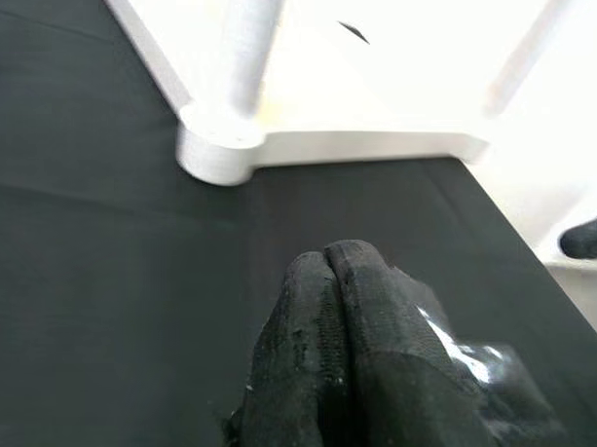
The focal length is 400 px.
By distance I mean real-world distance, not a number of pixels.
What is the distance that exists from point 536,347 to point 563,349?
1.24 inches

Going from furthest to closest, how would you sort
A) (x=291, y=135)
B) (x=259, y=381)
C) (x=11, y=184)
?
(x=291, y=135) > (x=11, y=184) > (x=259, y=381)

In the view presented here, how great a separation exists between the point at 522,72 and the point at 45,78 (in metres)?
0.459

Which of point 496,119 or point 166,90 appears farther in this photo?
point 496,119

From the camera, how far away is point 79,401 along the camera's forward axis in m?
0.158

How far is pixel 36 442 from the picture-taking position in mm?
144

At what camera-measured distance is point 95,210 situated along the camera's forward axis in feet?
0.751

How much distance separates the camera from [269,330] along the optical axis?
69mm

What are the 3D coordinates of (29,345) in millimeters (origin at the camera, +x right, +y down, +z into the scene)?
(-113, 51, 167)

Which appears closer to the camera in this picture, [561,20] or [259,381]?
[259,381]

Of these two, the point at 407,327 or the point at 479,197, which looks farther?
the point at 479,197

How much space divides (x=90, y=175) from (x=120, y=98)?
0.325ft

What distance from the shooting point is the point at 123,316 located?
0.190 meters

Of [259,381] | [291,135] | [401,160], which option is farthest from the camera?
[401,160]

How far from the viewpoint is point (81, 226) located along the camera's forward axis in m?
0.218

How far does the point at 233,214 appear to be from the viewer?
267mm

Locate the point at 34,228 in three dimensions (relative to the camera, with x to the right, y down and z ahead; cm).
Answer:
(-13.7, 0.3, 20.8)

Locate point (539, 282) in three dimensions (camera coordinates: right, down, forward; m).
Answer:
(0.225, 0.056, 0.366)

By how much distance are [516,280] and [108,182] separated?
342mm

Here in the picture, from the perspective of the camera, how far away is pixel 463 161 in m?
0.492

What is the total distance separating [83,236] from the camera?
214 millimetres

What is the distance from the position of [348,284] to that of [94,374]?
0.470ft

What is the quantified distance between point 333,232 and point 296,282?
224 mm
